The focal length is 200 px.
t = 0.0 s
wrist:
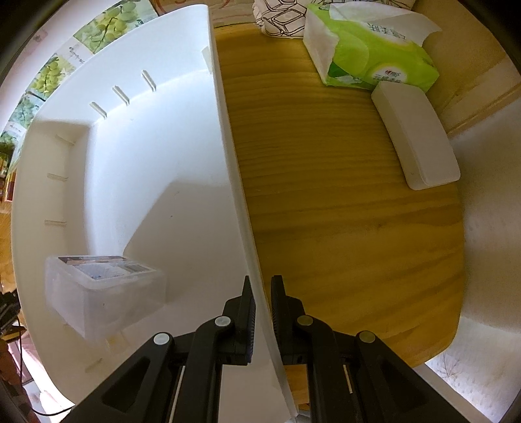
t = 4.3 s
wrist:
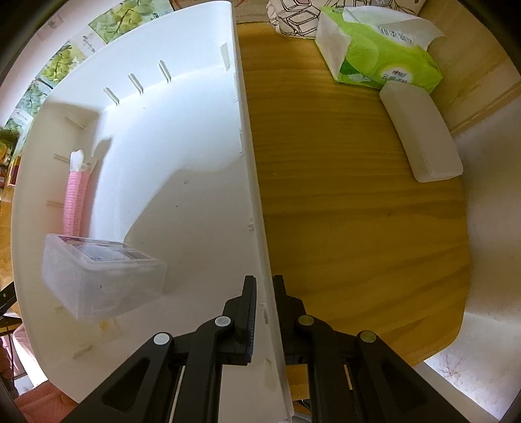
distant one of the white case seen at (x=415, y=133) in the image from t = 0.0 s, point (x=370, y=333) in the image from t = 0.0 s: the white case seen at (x=415, y=133) in the image from t = 0.0 s
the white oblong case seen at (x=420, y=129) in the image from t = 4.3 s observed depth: 127 millimeters
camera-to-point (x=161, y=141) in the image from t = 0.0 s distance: 158 millimeters
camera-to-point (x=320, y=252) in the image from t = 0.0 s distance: 148 millimeters
